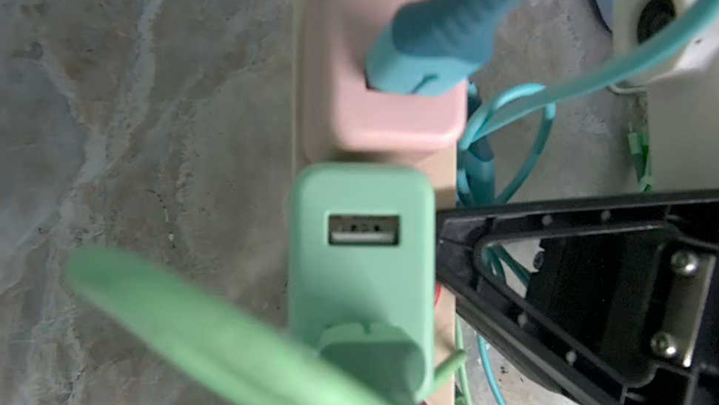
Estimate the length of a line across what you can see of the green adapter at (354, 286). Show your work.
Real size: about 2.7 cm
Edge pixels: (288, 286), (433, 288)
Apparent size = sqrt((433 - 288)^2 + (288 - 286)^2) = 145 px
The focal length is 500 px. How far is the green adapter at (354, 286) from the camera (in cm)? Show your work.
Depth = focal length * real size / apparent size = 500 * 2.7 / 145 = 9.3 cm
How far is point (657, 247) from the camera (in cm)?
14.1
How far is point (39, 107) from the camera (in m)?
0.18
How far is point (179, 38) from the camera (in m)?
0.20
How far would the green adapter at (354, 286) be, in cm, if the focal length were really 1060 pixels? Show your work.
Depth = focal length * real size / apparent size = 1060 * 2.7 / 145 = 19.7 cm
